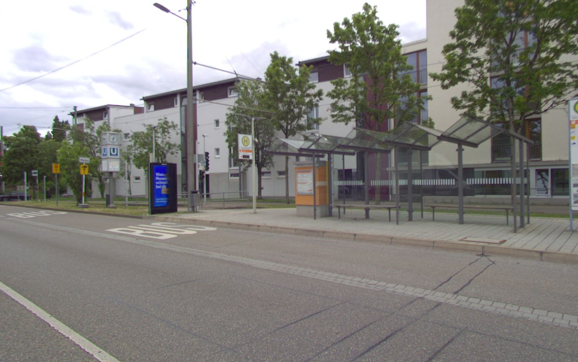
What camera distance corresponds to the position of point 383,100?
19819 mm

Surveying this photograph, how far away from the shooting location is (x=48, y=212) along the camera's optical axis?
24392 millimetres

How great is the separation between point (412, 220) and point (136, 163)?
3056cm

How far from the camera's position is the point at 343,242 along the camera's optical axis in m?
9.41

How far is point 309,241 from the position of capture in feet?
31.6

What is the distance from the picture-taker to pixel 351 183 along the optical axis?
12.9 metres

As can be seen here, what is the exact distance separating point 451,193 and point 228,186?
20065 mm

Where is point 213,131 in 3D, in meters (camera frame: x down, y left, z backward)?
(-4.64, 7.31, -36.62)

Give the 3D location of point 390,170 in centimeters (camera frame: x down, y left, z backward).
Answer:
(-71, -695, -2574)

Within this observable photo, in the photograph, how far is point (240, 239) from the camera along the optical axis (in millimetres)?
10492

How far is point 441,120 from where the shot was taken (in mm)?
24779

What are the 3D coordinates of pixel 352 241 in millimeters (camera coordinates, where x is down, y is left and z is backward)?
(1483, -1604, -9492)

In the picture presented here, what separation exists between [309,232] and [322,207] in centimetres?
303

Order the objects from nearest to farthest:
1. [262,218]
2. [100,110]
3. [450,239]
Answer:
1. [450,239]
2. [262,218]
3. [100,110]

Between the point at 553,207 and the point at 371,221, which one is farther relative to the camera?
the point at 553,207

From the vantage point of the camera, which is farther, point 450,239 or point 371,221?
point 371,221

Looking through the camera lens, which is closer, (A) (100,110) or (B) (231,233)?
(B) (231,233)

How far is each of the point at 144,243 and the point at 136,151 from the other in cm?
2840

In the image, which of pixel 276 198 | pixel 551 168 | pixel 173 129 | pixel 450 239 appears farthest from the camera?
pixel 173 129

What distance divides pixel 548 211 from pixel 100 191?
43.0m

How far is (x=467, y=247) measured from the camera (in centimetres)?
773

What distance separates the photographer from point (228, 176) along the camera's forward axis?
35645 millimetres

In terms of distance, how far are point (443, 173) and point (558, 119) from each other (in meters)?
6.55
